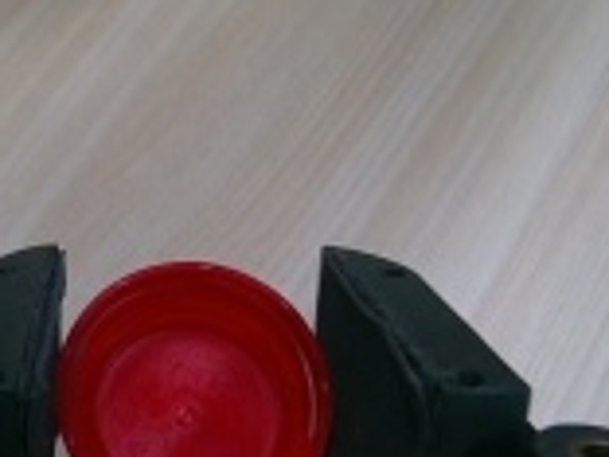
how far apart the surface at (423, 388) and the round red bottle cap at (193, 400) 1.0 inches
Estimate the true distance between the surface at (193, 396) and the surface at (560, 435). 1.4 inches
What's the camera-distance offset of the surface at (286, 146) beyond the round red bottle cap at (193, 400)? 3.9 inches
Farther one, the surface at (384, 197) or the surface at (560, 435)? the surface at (384, 197)
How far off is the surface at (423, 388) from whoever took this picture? 3.1 inches
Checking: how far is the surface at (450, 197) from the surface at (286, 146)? 1.5 inches
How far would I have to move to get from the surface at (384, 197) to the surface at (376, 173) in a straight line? 0.2 inches
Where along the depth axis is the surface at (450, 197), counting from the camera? 7.7 inches
